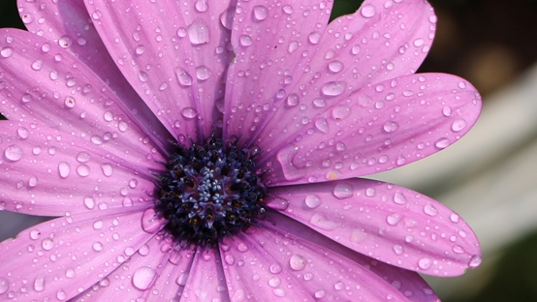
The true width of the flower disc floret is 0.5 in.
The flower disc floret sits 6.1 in from the camera.
